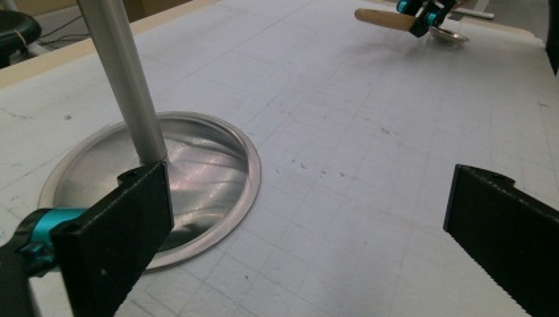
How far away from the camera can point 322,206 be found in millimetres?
198

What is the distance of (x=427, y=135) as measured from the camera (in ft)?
0.88

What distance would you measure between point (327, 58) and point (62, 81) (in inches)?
12.12

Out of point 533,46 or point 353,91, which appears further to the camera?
point 533,46

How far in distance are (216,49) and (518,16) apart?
316.4 centimetres

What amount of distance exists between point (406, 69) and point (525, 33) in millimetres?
331

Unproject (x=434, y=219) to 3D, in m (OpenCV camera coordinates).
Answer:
(0.106, 0.042, 0.195)

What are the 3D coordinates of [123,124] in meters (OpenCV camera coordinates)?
(-0.136, -0.029, 0.247)

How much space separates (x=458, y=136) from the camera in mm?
270

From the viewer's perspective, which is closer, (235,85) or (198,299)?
(198,299)

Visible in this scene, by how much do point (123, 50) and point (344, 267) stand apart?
0.549ft

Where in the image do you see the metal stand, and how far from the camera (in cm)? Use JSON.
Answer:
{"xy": [143, 131], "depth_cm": 17.7}

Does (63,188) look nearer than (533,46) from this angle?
Yes

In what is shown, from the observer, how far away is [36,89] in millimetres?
283

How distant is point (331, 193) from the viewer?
0.21m

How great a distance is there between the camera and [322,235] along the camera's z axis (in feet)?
0.59

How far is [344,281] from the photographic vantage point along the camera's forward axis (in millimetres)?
159

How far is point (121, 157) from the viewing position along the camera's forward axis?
22.2 cm
